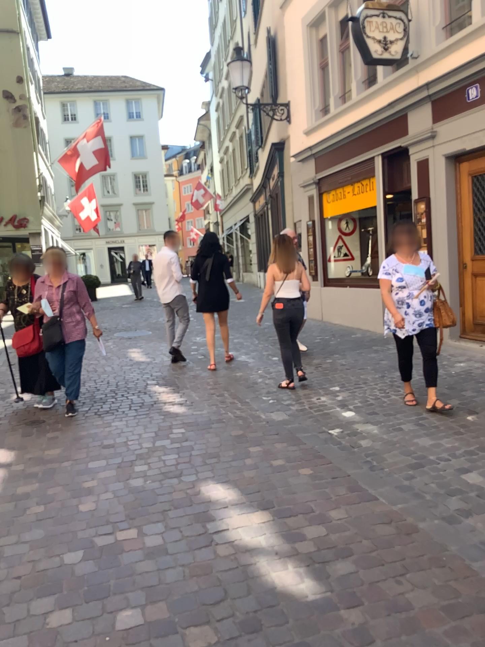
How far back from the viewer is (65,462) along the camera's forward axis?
3.67 metres

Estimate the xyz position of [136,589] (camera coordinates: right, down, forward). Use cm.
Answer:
(-44, 111, 222)

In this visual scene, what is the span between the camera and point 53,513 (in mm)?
2947

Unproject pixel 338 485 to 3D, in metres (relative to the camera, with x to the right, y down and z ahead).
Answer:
(0.56, 0.96, 3.14)

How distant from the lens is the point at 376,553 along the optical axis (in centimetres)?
241

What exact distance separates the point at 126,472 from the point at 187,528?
883 millimetres

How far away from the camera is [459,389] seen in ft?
15.2

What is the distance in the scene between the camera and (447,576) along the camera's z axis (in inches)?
87.3

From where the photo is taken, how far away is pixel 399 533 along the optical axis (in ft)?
8.46

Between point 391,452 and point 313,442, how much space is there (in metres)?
0.57

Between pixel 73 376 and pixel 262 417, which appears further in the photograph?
pixel 73 376

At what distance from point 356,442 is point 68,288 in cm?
290

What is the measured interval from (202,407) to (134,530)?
219 cm

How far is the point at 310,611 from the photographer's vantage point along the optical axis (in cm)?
203

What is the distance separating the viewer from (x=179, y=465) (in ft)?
11.6

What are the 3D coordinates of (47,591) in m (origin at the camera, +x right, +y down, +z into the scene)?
(-0.82, 1.13, 2.25)

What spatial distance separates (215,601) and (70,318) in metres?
3.32

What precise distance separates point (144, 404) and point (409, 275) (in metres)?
2.63

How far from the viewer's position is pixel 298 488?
312 centimetres

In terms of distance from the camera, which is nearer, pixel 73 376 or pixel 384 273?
pixel 384 273
